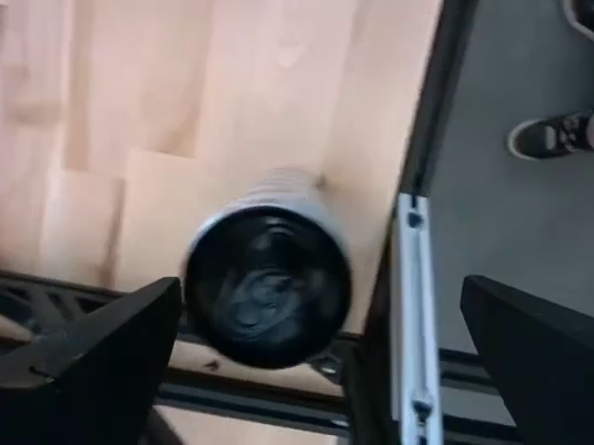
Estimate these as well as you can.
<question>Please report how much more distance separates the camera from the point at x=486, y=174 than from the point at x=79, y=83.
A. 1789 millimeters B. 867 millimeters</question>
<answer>B</answer>
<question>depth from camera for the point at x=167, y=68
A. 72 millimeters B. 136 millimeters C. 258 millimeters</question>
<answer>C</answer>
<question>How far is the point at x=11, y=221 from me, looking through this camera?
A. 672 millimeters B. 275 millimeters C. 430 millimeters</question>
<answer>B</answer>
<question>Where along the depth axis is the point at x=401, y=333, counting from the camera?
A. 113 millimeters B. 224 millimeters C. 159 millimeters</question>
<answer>B</answer>
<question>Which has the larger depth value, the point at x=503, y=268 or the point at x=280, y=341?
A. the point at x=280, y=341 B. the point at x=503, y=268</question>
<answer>B</answer>
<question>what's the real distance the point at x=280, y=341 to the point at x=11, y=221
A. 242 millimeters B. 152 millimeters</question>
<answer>A</answer>
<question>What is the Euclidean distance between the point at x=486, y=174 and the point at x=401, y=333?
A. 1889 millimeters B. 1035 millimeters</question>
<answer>B</answer>
